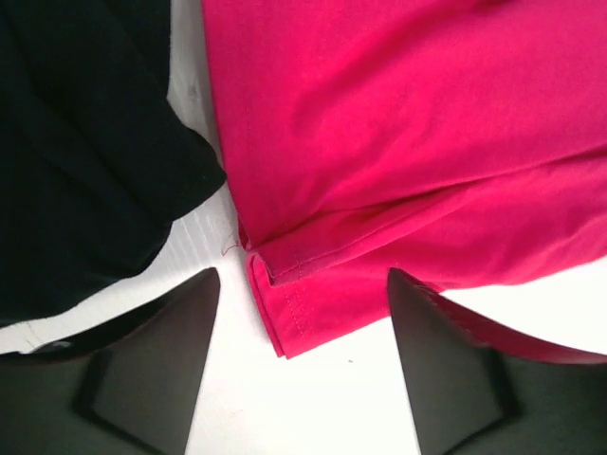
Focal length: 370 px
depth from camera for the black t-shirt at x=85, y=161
11.5 cm
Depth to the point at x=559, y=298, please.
32.3 cm
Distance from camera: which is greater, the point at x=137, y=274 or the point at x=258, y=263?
The point at x=258, y=263
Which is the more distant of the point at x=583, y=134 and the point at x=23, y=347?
The point at x=583, y=134
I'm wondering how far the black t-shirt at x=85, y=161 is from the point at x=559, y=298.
36.7 cm
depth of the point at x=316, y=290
21.8 cm
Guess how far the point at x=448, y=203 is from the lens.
20.6 cm
